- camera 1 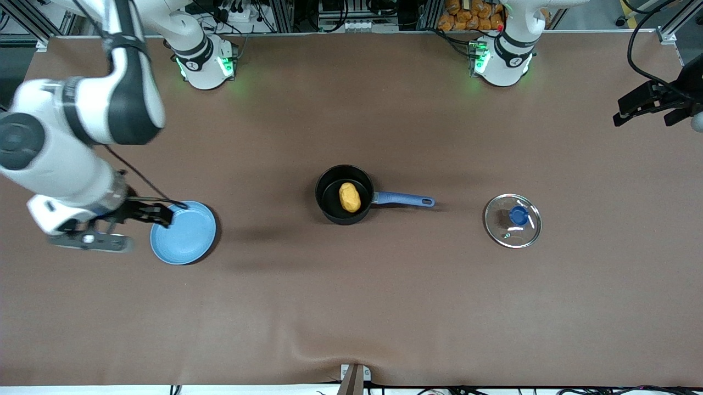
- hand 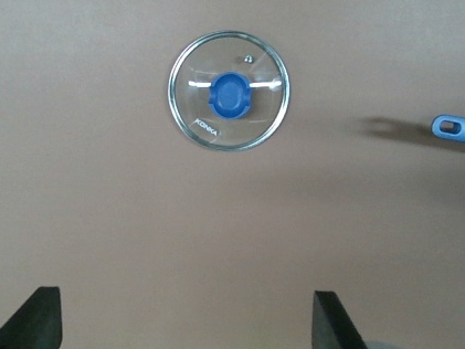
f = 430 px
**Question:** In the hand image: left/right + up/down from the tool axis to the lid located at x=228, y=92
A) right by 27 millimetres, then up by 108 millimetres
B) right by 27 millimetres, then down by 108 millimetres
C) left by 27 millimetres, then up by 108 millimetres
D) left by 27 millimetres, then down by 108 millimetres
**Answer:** A

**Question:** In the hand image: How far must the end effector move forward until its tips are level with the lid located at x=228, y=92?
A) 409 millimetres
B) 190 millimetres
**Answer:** A

